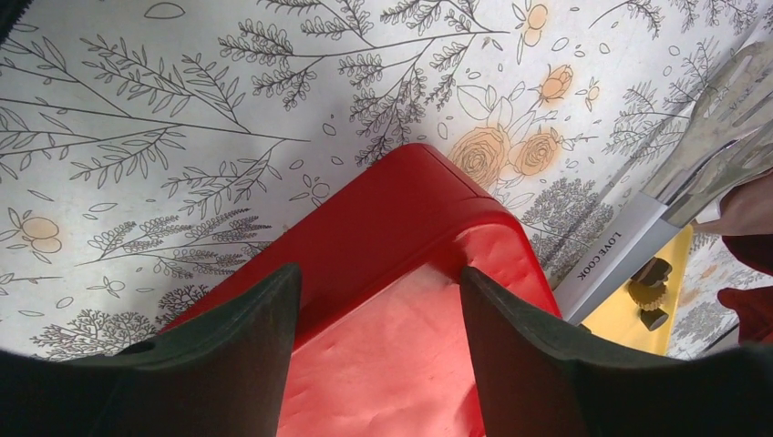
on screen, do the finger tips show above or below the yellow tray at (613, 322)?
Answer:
Above
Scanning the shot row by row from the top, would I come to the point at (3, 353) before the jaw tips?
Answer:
No
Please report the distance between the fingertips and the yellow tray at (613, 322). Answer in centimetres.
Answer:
Roughly 34.4 centimetres
